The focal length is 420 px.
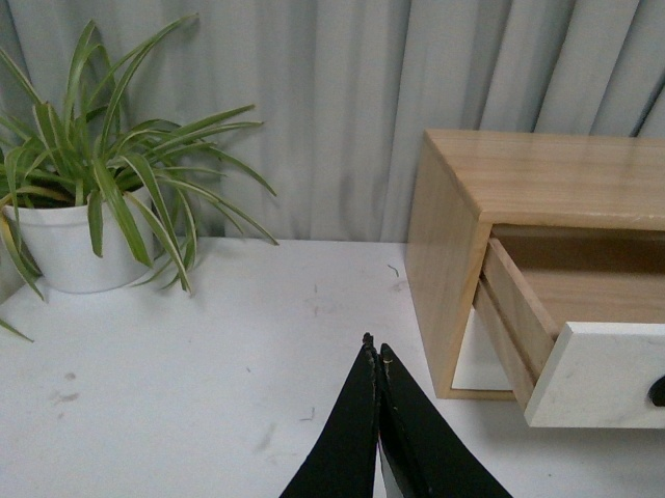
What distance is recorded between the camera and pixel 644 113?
56.0 centimetres

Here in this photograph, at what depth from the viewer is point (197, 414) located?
0.399 metres

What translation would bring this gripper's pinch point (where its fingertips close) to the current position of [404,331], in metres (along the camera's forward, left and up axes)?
(0.415, -0.081, -0.074)

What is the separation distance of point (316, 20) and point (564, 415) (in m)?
0.508

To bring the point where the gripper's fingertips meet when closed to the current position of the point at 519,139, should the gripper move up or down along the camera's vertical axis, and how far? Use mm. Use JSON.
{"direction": "up", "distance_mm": 166}

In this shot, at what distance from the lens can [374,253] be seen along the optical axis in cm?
67.9

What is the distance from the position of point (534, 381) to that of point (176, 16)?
578 millimetres

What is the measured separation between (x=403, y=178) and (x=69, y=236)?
451 mm

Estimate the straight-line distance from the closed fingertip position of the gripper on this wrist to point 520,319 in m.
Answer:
0.209

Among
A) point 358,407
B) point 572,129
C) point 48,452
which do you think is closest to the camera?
point 358,407

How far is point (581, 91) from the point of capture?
0.541 meters

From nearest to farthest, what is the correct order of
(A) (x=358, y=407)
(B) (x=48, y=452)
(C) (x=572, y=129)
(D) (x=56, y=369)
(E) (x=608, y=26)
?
1. (A) (x=358, y=407)
2. (B) (x=48, y=452)
3. (D) (x=56, y=369)
4. (E) (x=608, y=26)
5. (C) (x=572, y=129)

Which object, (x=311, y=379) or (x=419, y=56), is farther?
(x=419, y=56)

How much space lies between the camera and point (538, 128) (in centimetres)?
58.0

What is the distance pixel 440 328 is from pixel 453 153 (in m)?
0.188

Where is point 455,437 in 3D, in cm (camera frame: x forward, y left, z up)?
(6.9, -2.1, -3.1)

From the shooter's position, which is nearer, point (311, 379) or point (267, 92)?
point (311, 379)

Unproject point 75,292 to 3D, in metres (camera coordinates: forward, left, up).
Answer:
(0.547, 0.342, -0.049)

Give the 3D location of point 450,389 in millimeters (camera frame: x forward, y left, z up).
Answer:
(413, -118, -135)

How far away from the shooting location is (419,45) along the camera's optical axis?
521mm

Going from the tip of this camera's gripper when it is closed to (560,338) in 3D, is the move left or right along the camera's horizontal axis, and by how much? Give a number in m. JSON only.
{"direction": "right", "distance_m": 0.114}

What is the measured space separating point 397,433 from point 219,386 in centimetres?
39.4

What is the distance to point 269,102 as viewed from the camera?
0.584 metres

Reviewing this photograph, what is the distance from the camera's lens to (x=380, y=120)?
0.591 metres

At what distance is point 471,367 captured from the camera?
1.299ft

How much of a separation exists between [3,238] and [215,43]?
1.155 feet

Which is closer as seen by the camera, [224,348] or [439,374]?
[439,374]
